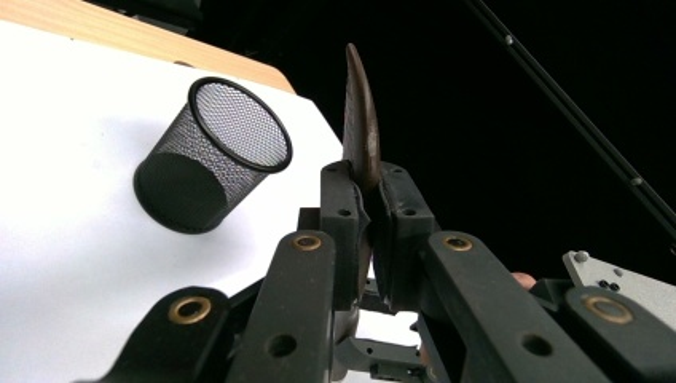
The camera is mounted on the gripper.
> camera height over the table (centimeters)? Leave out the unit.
24.0
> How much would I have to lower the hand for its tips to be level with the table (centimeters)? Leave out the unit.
19.3
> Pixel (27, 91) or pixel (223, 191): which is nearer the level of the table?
pixel (27, 91)
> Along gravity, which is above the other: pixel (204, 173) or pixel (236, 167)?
pixel (236, 167)
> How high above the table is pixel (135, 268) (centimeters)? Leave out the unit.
0.0
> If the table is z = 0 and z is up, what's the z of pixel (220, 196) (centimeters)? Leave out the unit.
5.3
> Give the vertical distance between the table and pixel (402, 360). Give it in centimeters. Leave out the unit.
13.5
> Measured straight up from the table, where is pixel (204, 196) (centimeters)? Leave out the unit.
4.7
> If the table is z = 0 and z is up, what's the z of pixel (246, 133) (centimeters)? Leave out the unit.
6.9
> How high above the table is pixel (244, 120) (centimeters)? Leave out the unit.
7.7
